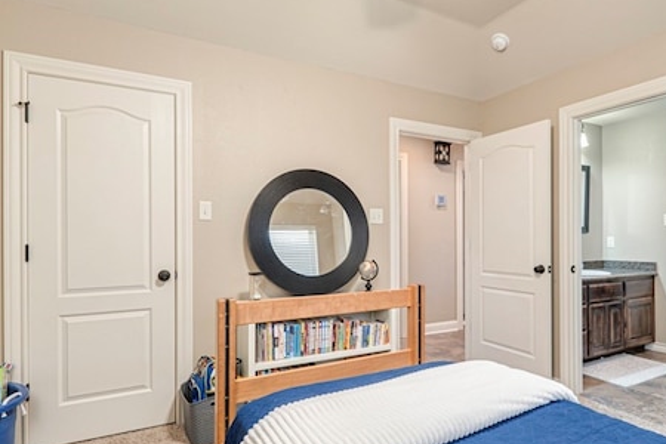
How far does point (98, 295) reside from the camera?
102 inches

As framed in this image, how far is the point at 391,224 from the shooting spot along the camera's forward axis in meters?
3.43

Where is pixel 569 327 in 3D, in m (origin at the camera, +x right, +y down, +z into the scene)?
(1.76, 0.79, 3.05)

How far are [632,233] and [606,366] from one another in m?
1.70

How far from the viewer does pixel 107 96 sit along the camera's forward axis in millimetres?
2636

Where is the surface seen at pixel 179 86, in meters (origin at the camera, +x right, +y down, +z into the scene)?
(-0.94, -0.84, 2.81)

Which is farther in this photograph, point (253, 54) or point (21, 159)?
point (253, 54)

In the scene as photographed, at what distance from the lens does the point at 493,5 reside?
9.67ft

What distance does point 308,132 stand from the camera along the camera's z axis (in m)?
3.18

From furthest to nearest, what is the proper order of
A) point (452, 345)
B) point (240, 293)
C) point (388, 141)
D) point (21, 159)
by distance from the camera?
point (452, 345) > point (388, 141) > point (240, 293) > point (21, 159)

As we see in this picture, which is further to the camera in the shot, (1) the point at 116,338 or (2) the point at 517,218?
(2) the point at 517,218

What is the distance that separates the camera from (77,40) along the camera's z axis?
257cm

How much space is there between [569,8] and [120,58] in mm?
2804

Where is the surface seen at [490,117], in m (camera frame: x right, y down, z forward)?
(1.43, -0.94, 3.82)

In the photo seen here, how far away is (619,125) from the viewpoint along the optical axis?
15.5 ft

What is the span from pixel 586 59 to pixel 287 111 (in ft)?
7.07

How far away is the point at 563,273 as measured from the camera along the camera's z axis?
10.1ft

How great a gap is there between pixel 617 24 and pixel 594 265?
3053 mm

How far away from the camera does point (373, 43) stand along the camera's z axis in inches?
124

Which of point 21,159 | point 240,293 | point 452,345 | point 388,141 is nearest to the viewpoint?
point 21,159

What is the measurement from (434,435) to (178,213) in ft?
7.05

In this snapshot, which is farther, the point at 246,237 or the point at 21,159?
the point at 246,237

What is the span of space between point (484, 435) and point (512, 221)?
8.13 ft
